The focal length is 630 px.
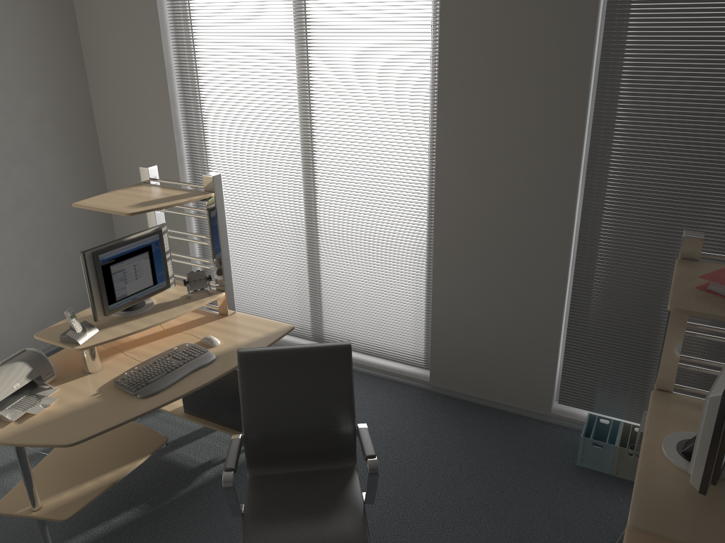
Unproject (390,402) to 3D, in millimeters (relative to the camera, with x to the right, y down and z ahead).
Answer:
(182, 855, 4088)

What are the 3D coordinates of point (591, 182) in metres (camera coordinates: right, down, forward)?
(1.22, -0.47, 3.34)

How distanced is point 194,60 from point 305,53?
35.5 inches

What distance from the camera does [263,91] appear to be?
13.4 ft

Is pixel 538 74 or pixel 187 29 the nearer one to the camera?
pixel 538 74

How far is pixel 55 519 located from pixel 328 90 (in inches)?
111

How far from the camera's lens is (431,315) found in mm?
4021

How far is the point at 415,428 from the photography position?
3834mm

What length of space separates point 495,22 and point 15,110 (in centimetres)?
321

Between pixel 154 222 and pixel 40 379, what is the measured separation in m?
1.10

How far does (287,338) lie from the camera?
4806 millimetres

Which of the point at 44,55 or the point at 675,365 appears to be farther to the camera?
the point at 44,55

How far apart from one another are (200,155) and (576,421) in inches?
125

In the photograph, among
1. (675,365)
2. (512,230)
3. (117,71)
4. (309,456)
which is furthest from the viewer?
(117,71)

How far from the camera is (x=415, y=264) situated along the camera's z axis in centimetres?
404

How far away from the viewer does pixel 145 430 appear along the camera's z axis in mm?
3399

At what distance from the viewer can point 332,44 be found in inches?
153

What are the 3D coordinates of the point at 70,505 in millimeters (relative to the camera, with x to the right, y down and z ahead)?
(-1345, 1081, 2891)

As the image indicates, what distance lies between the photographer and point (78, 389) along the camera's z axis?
9.73 ft

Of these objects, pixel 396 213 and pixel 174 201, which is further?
pixel 396 213

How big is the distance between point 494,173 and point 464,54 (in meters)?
0.66

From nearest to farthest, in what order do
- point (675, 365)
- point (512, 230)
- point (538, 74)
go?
1. point (675, 365)
2. point (538, 74)
3. point (512, 230)

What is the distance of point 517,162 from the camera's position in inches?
135
